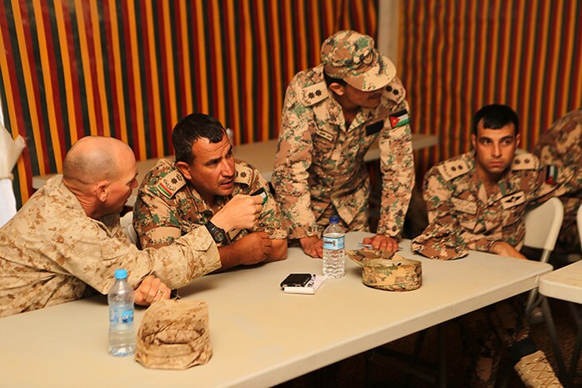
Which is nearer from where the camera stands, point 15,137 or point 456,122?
point 15,137

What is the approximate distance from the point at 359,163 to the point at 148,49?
66.5 inches

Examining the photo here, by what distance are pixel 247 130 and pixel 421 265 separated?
273 cm

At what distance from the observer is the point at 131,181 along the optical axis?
2354 mm

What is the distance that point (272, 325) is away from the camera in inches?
84.5

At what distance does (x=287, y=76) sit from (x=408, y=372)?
9.16 ft

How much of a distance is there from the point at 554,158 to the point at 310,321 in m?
2.46

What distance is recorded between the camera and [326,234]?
2670 mm

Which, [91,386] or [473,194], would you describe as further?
[473,194]

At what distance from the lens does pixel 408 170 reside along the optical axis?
3240 mm

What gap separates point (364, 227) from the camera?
11.5 feet

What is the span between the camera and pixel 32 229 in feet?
7.29

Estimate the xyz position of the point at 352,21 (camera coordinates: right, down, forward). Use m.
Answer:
(0.46, -1.30, 5.52)

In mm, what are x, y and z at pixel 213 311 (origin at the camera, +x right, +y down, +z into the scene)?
(-239, 364, 2268)

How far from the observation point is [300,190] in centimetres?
308

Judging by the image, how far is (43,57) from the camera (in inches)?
157

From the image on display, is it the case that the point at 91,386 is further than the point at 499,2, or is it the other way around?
the point at 499,2

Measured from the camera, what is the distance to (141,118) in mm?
4500

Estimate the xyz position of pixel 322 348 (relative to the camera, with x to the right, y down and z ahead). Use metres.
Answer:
(0.08, 0.42, 1.99)

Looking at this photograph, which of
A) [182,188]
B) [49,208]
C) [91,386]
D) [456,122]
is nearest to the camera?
[91,386]

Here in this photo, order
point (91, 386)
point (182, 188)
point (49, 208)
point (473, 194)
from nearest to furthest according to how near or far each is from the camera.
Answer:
point (91, 386) < point (49, 208) < point (182, 188) < point (473, 194)

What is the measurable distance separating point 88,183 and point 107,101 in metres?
2.12

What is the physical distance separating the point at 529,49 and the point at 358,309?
3.45m
